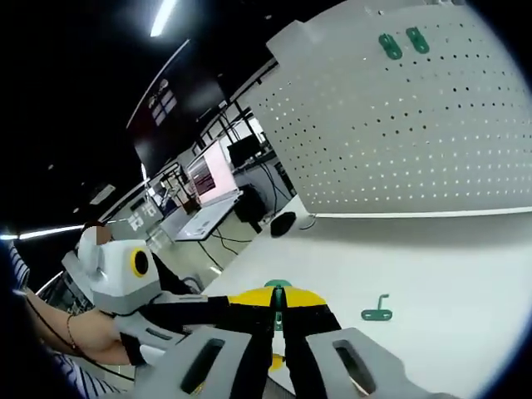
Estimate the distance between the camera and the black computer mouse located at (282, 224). 536 millimetres.
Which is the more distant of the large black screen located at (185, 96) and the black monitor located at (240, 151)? The black monitor.
